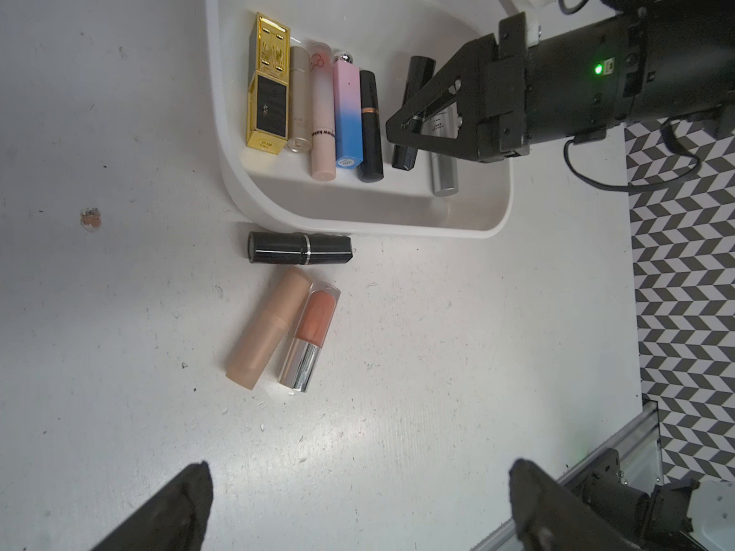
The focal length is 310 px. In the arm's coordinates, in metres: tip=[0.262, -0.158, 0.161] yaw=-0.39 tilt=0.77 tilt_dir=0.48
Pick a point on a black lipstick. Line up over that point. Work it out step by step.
Black lipstick: pixel (418, 74)
Spot straight below the gripper: (233, 384)
Gap right in the picture ≈ 0.122 m
Gap up in the picture ≈ 0.227 m
Picture right, in the arm's axes = (cos(yaw), sin(yaw)) = (cos(-0.39), sin(-0.39)) = (0.925, -0.380)
Picture up, in the arm's axes = (-sin(yaw), cos(yaw)) = (0.380, 0.925)
Move = gap right × picture right + gap up × picture up = 0.122 × (0.925, -0.380) + 0.227 × (0.380, 0.925) = (0.199, 0.164) m
Goal = tip + move = (0.262, -0.158) + (0.199, 0.164) = (0.461, 0.006) m
Distance to move = √(0.199² + 0.164²) = 0.258 m
Lined up to begin with (within 0.02 m)? 0.258 ≥ 0.02, so no
